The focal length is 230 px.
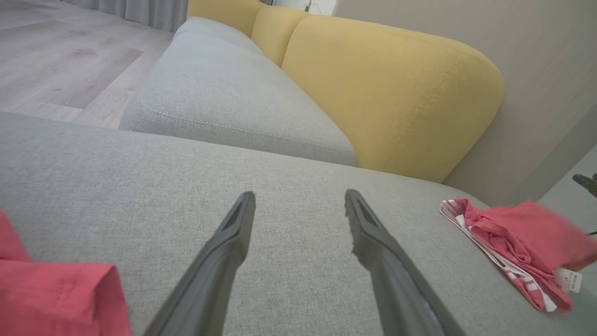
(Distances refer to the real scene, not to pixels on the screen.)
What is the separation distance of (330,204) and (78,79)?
1463 mm

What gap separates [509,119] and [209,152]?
2.633 feet

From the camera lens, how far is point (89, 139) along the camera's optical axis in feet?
0.782

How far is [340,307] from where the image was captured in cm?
16.9

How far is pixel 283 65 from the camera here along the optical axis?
1.386 metres

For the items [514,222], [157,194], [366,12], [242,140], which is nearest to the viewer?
[157,194]

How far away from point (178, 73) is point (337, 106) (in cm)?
51.2

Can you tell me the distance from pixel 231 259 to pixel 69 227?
0.151 meters

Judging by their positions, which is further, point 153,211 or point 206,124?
point 206,124

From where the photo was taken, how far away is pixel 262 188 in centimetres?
25.7

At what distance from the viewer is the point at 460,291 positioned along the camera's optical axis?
0.229 meters

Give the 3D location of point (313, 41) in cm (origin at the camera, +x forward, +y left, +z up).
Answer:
(107.8, -7.0, 65.2)

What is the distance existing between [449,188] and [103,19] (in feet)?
10.910

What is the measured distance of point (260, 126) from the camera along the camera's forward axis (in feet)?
1.655

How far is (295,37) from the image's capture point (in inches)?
50.79

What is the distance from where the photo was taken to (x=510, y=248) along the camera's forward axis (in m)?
0.306

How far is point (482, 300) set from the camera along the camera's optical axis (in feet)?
0.761

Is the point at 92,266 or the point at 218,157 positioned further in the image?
the point at 218,157

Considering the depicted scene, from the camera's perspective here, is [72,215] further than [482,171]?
No

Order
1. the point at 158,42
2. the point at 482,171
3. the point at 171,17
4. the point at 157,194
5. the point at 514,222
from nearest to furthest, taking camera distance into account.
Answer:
the point at 157,194 < the point at 514,222 < the point at 482,171 < the point at 158,42 < the point at 171,17

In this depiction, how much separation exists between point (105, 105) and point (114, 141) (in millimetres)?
998

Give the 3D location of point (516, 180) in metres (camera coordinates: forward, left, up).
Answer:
(0.604, -0.598, -0.007)

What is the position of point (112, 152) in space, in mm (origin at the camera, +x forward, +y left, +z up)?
(229, 191, 27)
